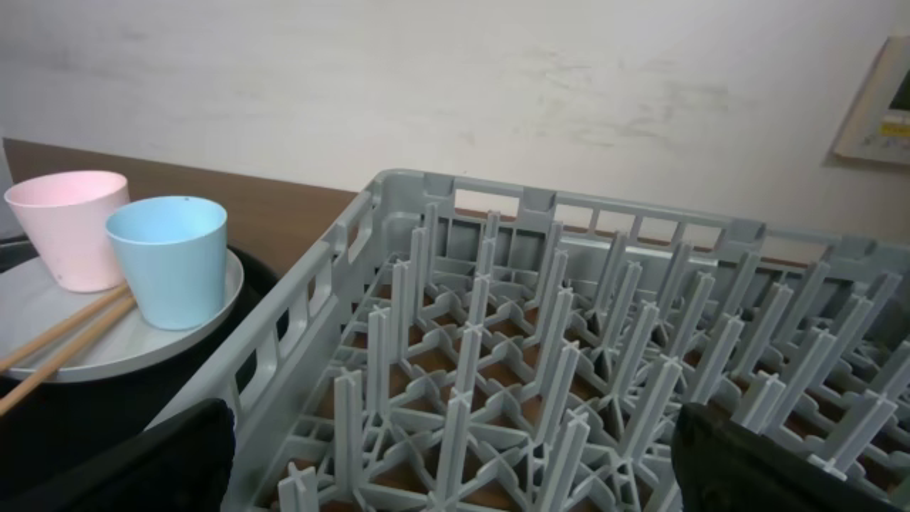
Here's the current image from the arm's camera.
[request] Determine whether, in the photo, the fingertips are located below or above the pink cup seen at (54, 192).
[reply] Below
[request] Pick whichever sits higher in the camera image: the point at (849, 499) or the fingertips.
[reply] The fingertips
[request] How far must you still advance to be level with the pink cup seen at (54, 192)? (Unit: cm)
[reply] Approx. 29.0 centimeters
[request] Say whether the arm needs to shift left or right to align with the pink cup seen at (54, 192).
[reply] Left
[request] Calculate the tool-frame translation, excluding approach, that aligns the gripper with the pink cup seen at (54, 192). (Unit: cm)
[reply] Left: 32.9 centimeters / down: 3.9 centimeters
